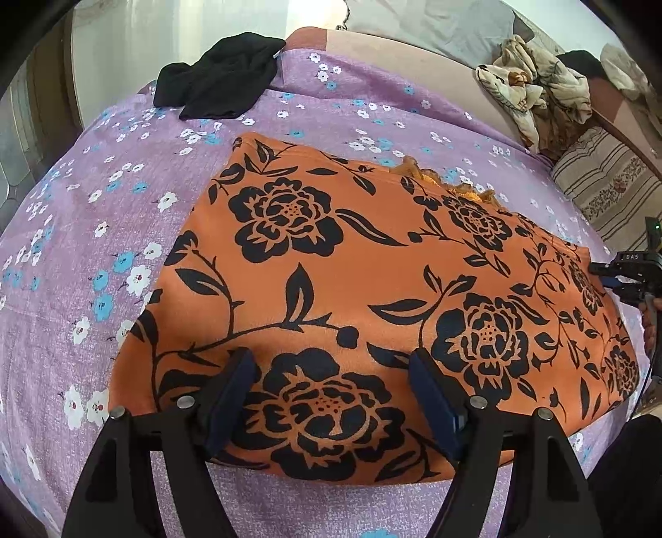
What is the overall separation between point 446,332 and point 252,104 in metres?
0.47

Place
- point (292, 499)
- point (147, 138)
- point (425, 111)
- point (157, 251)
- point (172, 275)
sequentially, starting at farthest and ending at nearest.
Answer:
point (425, 111), point (147, 138), point (157, 251), point (172, 275), point (292, 499)

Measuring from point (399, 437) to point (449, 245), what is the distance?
0.14m

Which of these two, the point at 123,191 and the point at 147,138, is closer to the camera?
the point at 123,191

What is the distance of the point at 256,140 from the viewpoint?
0.632 feet

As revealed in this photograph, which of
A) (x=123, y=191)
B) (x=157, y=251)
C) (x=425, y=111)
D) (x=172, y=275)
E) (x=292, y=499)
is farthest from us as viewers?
(x=425, y=111)

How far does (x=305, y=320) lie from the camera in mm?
120

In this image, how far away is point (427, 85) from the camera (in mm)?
425

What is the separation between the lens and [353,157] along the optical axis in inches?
11.37

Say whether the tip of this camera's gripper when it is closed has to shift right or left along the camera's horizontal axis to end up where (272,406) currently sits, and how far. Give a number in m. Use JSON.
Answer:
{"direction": "left", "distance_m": 0.024}

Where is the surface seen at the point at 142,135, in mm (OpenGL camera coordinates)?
(-313, 250, -284)

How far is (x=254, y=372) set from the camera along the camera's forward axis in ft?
0.33

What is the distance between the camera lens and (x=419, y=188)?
0.22 m

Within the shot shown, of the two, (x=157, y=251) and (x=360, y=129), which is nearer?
(x=157, y=251)

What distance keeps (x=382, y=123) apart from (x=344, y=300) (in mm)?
416

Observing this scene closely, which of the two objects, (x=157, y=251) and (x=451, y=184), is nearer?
(x=157, y=251)

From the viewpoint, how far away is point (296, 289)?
12.8cm

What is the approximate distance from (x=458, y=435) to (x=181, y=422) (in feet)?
0.28

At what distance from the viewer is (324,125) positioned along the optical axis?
1.124 ft

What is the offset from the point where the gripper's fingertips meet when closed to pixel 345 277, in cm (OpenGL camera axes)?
(0.8, 3.8, -0.6)

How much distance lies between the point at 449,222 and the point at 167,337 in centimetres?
21.4

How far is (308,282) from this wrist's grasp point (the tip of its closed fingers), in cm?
3.7

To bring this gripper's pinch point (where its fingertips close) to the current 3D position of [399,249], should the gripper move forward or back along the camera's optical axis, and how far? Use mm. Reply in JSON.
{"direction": "forward", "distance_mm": 27}

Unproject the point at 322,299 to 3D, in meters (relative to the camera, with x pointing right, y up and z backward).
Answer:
(-0.004, -0.007, -0.127)

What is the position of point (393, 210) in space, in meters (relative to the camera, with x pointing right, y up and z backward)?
(0.048, 0.056, -0.183)

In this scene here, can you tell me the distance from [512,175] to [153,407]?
62.1cm

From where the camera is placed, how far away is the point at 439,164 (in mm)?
328
